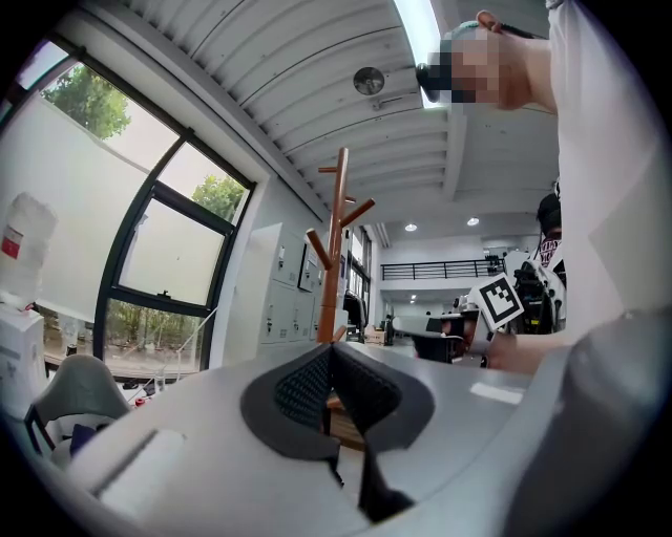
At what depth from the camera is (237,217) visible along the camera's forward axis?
1541 mm

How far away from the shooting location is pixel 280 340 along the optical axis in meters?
1.11

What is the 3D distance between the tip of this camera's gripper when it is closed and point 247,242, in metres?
1.50

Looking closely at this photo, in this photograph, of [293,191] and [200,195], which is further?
[293,191]

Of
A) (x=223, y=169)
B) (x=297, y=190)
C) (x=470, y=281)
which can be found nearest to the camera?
(x=223, y=169)

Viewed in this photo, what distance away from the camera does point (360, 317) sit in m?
3.69

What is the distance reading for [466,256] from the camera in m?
4.80

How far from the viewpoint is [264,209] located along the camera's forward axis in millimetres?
1549

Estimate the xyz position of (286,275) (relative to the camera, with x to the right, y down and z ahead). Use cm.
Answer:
(-38.4, 6.5, 121.2)

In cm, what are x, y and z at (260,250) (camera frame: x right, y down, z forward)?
(-59.5, -13.7, 120.2)

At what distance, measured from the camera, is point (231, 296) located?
1.21m

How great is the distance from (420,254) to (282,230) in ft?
18.12

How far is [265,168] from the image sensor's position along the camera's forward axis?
60.49 inches

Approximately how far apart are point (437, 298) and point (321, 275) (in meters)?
5.22

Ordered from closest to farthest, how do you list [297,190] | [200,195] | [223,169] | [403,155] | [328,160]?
[200,195]
[223,169]
[403,155]
[328,160]
[297,190]

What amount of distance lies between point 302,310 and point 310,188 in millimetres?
1785

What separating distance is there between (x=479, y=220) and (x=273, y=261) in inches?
269.11

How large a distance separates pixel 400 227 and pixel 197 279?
5539mm

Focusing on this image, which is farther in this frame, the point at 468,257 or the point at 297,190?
the point at 468,257

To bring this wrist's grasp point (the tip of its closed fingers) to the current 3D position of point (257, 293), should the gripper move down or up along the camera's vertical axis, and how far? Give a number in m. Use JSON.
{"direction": "down", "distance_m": 0.134}

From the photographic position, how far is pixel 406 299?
557.2 cm

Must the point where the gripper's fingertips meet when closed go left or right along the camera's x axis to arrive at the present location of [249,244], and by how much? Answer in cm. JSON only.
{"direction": "left", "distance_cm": 77.5}

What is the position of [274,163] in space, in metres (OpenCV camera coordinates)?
(-0.691, -1.194, 1.560)

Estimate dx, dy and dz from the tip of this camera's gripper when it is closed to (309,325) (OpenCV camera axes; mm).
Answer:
(-256, 511, 1349)

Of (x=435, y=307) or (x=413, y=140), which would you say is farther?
(x=435, y=307)

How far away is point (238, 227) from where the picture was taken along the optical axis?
4.985 ft

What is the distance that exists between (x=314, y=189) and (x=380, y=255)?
435.2cm
